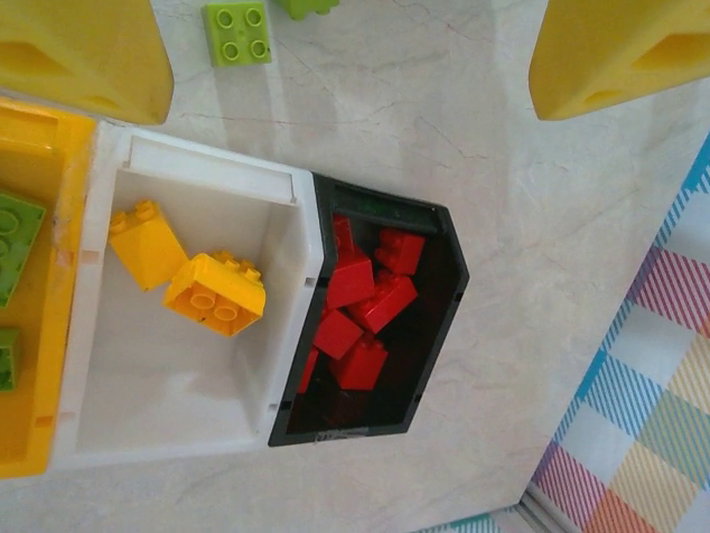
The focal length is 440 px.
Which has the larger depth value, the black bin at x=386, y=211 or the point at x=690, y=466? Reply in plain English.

Comparing the point at x=690, y=466 and the black bin at x=386, y=211, the more distant object is the point at x=690, y=466.

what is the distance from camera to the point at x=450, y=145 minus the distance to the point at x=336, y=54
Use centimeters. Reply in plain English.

The difference in camera distance, the point at x=450, y=145 minus the point at x=336, y=54, is 7.2 centimeters.

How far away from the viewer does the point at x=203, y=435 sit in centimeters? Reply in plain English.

The point at x=203, y=435 has a depth from the camera of 27.6 centimeters.

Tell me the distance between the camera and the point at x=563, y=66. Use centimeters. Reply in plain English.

Seen from the camera, the point at x=563, y=66 lies at a depth of 8.0 centimeters.

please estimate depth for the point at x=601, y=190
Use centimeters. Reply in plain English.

The point at x=601, y=190 has a depth from the camera of 48.1 centimeters.

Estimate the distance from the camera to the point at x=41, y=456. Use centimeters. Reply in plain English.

The depth of the point at x=41, y=456 is 22.5 centimeters.

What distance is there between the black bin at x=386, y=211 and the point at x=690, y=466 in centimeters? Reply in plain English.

In the real scene, the black bin at x=386, y=211 and the point at x=690, y=466 are separated by 56.9 centimeters, point to point.

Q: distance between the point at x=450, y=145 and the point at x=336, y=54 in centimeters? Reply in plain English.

The distance separating the point at x=450, y=145 and the point at x=336, y=54 is roughly 12.4 centimeters.

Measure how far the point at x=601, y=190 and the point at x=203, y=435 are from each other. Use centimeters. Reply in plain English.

Between the point at x=601, y=190 and the point at x=203, y=435, the distance is 46.3 centimeters.

